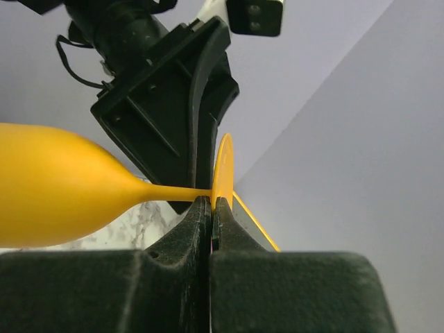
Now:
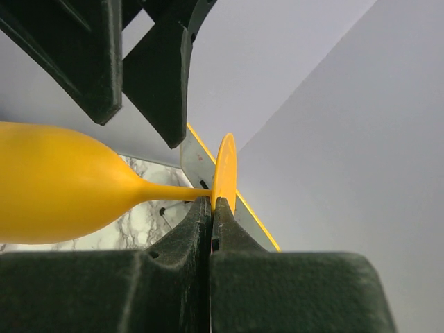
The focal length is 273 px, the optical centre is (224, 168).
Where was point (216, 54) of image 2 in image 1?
hidden
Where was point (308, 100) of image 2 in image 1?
[314, 117]
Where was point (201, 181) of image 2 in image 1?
hidden
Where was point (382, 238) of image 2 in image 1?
[396, 253]
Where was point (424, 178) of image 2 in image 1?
[435, 191]
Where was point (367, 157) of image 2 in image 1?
[376, 171]
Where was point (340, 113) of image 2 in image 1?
[347, 129]
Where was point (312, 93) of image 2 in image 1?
[318, 110]
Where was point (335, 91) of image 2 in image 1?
[340, 107]
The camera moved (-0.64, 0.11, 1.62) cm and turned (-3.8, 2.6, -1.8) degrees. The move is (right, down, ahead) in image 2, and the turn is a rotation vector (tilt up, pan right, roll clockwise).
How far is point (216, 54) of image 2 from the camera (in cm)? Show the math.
Same point in image 1: hidden, so can't triangulate
Estimated depth ≈ 65.9 cm
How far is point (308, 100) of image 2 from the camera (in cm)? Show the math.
Same point in image 1: (314, 117)
Lens distortion: small
Corrected for the turn = (314, 117) rotated by (3.8, -2.6, 1.8) degrees = (303, 102)
Shift in x = 303 - 308 = -5 px, too small to triangulate
Estimated depth ≈ 78.8 cm
